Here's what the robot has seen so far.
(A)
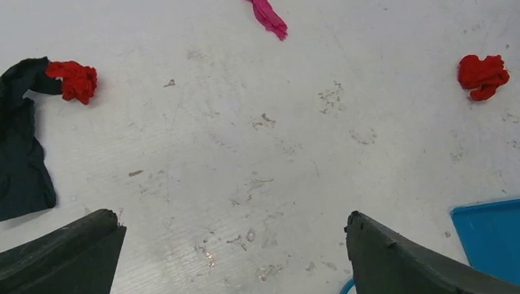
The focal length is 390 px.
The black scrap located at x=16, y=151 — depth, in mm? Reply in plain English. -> Estimated at 310 millimeters.
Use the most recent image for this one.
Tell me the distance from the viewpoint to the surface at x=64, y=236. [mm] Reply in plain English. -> Around 105 millimeters.
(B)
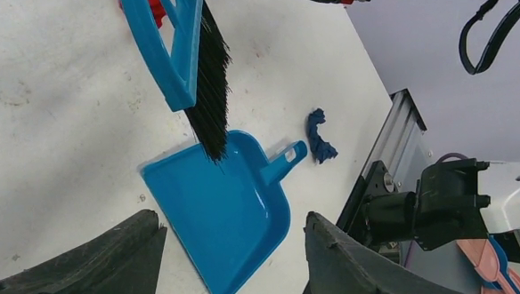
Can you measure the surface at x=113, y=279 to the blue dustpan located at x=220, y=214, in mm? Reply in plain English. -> roughly 251 millimeters
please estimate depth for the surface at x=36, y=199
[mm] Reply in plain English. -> About 236 millimeters.
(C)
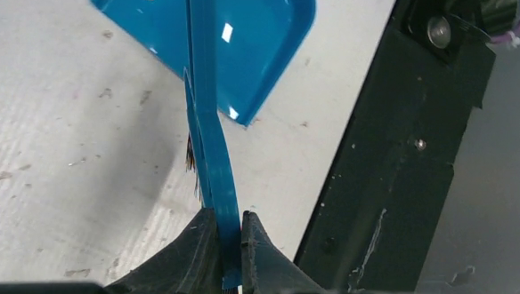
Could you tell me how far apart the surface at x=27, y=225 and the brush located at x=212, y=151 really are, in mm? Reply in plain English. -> My estimate is 161 millimeters.
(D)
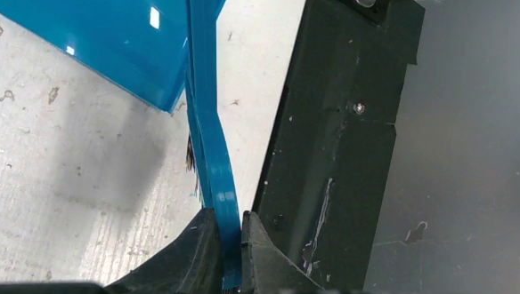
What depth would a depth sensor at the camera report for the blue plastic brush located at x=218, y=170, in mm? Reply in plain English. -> 127 millimeters or so.
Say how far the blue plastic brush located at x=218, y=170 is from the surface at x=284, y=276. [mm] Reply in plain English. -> Close to 52 millimeters.
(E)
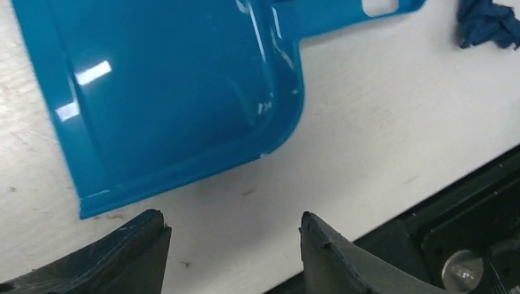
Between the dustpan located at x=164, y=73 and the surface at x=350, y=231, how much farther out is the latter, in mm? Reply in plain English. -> Roughly 39 millimeters.
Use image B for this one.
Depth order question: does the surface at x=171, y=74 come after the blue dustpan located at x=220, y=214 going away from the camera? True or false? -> false
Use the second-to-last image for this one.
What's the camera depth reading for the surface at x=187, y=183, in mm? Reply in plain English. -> Around 274 millimeters.
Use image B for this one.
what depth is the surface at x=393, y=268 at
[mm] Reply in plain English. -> It's about 89 millimeters away.
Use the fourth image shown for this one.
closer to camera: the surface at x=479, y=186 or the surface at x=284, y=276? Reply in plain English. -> The nearer one is the surface at x=284, y=276.
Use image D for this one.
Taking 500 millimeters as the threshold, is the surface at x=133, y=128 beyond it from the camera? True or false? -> false
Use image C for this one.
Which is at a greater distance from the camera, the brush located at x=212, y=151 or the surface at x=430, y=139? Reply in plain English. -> That's the surface at x=430, y=139.
